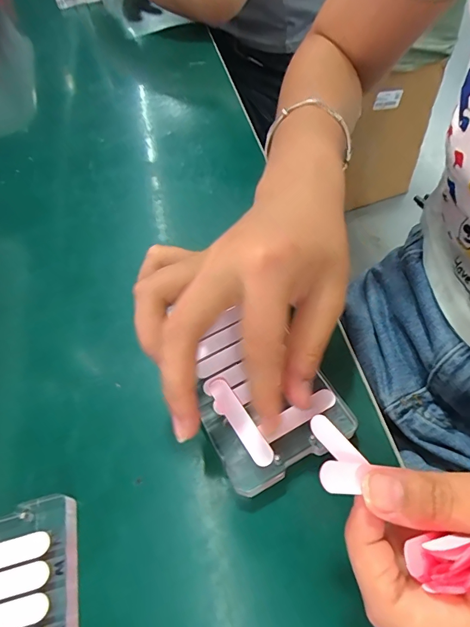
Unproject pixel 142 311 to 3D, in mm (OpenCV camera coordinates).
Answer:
(-42, -1, 180)

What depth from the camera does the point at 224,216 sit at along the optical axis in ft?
1.034

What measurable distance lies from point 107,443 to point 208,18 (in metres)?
0.515

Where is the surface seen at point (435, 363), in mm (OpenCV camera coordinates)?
(152, 38, 301)

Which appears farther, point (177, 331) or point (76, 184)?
point (76, 184)

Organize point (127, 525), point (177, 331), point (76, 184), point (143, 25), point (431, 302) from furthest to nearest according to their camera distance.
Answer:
point (143, 25) → point (76, 184) → point (431, 302) → point (127, 525) → point (177, 331)

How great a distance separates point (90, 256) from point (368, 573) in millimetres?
258

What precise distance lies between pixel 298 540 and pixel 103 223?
0.260m

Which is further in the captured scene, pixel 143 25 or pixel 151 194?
pixel 143 25

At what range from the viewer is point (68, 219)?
0.318 meters

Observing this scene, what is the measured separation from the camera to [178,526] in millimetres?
185

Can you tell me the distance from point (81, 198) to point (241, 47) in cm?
50.1

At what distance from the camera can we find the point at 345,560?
0.172 meters

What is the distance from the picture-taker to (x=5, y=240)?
316 mm

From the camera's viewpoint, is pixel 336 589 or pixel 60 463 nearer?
pixel 336 589

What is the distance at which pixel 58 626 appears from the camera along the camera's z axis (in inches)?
6.36

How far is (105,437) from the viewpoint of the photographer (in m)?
0.213

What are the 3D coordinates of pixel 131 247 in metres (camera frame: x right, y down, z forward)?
(-0.078, -0.049, 0.300)

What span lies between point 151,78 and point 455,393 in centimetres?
43.0

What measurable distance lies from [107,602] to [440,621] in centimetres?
13.3

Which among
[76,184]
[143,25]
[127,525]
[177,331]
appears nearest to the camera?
[177,331]

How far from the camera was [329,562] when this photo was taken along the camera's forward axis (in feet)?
0.567

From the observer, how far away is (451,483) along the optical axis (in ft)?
0.434
